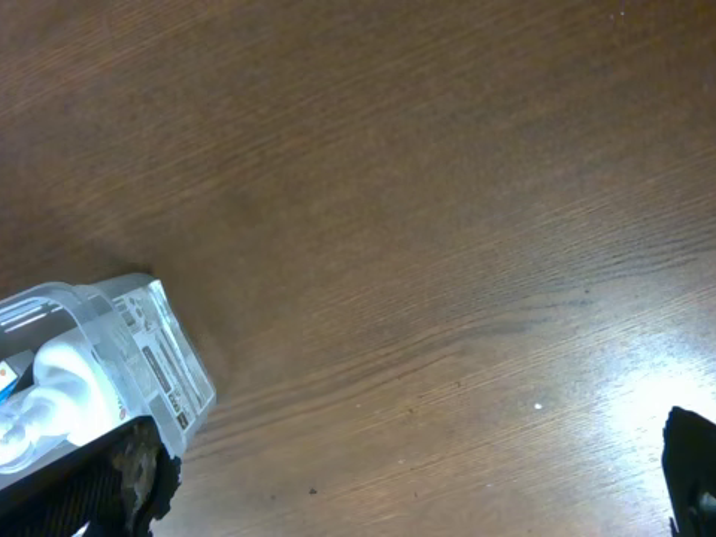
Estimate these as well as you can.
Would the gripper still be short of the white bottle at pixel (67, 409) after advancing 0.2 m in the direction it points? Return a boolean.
false
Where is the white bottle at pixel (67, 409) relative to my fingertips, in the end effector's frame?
left: 0.166 m, down: 0.095 m, forward: 0.118 m
